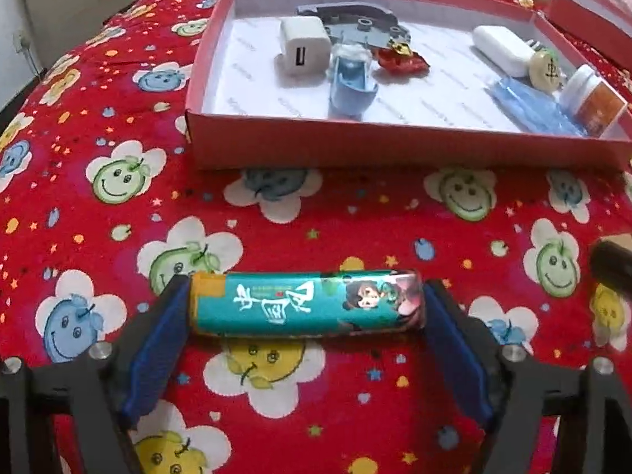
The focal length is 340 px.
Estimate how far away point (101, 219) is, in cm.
12.7
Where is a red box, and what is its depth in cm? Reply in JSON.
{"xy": [224, 140], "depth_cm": 13.1}
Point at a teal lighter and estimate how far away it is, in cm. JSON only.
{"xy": [345, 301], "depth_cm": 10.6}
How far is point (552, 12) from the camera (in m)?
0.34
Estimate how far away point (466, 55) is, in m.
0.22
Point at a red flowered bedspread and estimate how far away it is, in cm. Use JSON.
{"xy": [348, 435], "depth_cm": 8.7}
